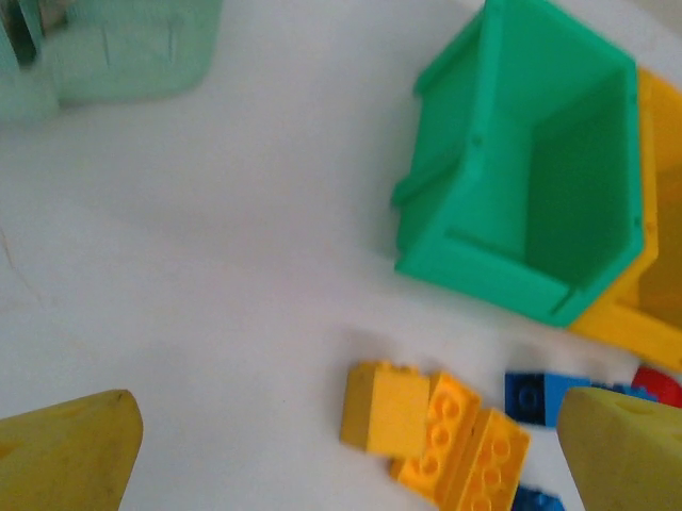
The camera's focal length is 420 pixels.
left or right from the jaws to the yellow-orange lego at pixel (x=387, y=396):
right
forward TCP travel left to the yellow-orange lego at pixel (x=387, y=396) (cm):
8.2
